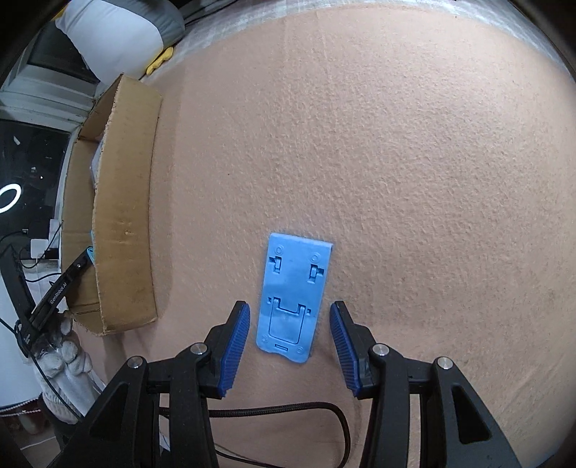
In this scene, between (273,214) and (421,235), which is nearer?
(421,235)

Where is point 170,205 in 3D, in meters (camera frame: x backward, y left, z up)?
(-0.174, 0.104, 0.040)

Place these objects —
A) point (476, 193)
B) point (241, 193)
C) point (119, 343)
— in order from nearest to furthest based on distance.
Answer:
point (476, 193)
point (241, 193)
point (119, 343)

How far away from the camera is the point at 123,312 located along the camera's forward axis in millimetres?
142

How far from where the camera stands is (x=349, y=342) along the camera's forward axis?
83 millimetres

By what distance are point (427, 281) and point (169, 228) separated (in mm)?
198

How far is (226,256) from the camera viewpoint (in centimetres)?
15.2

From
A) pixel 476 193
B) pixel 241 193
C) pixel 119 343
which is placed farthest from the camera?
pixel 119 343

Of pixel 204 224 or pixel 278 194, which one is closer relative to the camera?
pixel 278 194

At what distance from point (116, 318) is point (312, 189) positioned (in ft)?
0.588

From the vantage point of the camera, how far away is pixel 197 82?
16.7 centimetres

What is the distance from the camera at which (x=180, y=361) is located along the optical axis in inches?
2.57

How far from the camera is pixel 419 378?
6.1 centimetres

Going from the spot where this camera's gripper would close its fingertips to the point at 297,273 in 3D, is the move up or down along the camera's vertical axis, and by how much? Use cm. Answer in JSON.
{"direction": "up", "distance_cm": 2.3}

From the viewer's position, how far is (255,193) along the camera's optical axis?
0.471 ft

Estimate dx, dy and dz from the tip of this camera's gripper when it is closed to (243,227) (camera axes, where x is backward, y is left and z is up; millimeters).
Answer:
(-18, 31, 52)

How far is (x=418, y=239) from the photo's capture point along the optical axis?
10.9cm

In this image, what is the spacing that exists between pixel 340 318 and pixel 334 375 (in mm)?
56

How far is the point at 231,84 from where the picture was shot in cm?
15.1

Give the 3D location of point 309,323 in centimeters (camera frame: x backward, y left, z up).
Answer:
(-12.6, -1.2, -4.3)

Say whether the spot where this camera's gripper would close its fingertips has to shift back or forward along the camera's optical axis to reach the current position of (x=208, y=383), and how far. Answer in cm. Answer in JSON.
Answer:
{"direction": "back", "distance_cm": 6.8}

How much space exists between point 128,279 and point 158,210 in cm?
7.0

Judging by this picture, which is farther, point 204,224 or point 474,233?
point 204,224

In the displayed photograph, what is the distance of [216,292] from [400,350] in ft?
0.433

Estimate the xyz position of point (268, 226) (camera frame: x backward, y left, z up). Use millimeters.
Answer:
(-140, 13, 15)

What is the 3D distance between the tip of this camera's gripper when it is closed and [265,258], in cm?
3.7

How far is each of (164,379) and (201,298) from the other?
104mm
